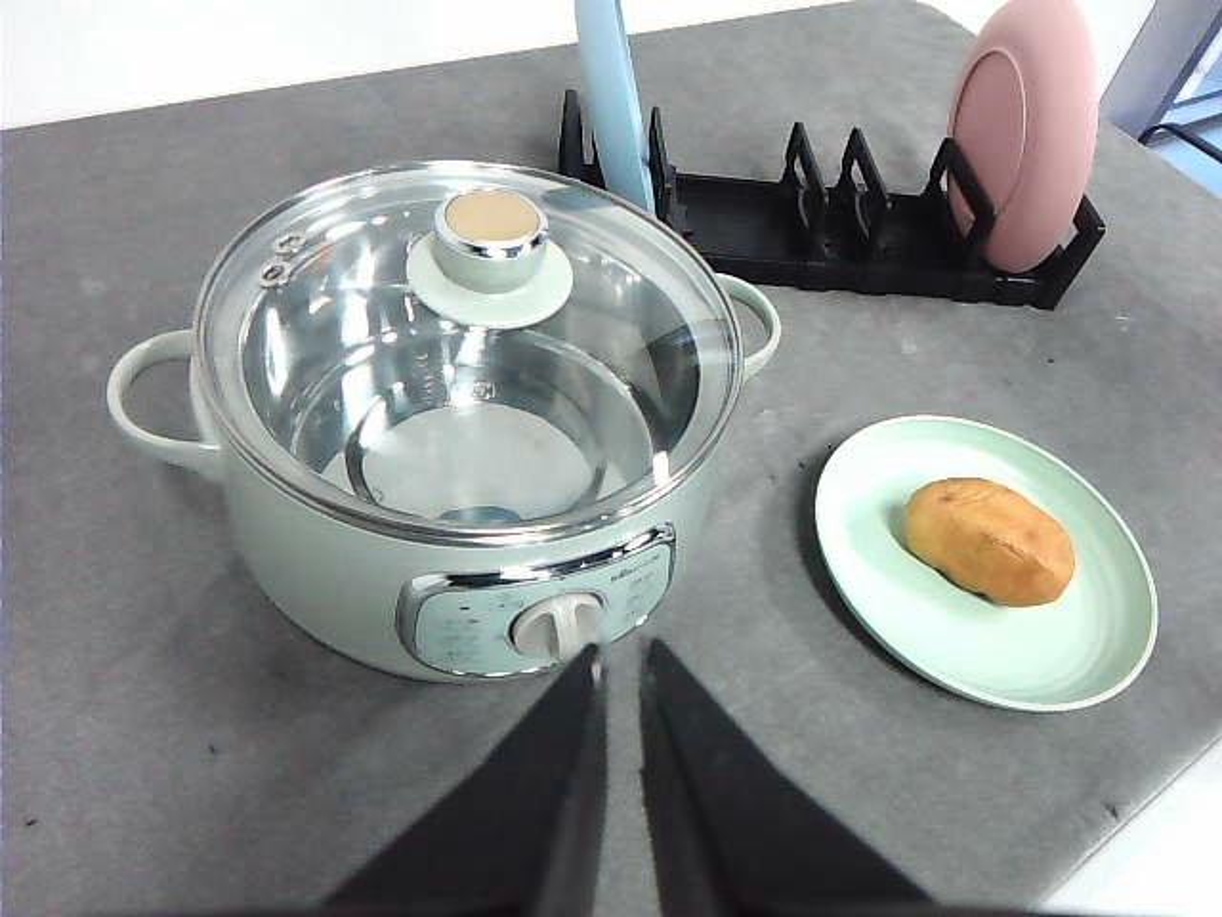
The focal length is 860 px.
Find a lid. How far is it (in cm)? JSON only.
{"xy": [384, 362], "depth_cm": 48.4}
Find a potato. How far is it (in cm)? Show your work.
Pixel: (969, 526)
Endpoints: (966, 586), (1014, 491)
Size in pixels = √((1014 - 966)² + (586 - 491)²) = 106 px
Actual size ≈ 6.1 cm
Depth = focal length × actual size / size in pixels = 860 × 6.1 / 106 = 49.5 cm
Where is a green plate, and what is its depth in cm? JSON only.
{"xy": [1066, 654], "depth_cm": 49.2}
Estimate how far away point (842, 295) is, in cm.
68.6
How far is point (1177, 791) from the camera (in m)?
0.453
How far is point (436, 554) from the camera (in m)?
0.327
